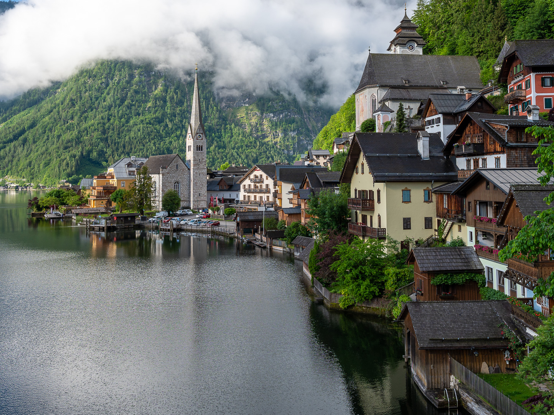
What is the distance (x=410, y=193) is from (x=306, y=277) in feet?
41.0

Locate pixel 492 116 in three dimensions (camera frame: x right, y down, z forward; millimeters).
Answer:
(15925, -6730, 39728)

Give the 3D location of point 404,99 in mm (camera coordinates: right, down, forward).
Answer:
(18655, -15829, 77876)

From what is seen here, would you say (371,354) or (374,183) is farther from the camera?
(374,183)

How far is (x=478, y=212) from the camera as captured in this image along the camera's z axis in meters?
32.7

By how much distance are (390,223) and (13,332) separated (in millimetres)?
27279

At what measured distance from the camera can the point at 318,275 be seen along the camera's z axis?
39320 mm

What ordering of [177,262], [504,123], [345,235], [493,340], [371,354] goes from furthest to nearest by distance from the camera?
[177,262]
[345,235]
[504,123]
[371,354]
[493,340]

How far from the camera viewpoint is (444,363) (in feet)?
74.2

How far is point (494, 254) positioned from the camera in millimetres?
28659

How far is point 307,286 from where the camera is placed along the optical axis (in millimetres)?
43612

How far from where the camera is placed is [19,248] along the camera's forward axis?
69269 mm

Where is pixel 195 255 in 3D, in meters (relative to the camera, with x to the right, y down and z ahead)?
(-9.96, 5.83, 63.56)

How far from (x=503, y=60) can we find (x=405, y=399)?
149 feet

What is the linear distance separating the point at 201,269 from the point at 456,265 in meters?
29.4

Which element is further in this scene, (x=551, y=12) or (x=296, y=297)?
(x=551, y=12)

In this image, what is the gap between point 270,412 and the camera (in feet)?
71.0

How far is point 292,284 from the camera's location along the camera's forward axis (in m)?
44.8

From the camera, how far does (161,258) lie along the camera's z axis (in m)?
61.7

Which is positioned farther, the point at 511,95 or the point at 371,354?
the point at 511,95

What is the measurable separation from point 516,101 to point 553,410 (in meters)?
44.5

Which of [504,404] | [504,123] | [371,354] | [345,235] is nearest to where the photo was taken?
[504,404]

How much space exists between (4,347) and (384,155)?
29.6 metres
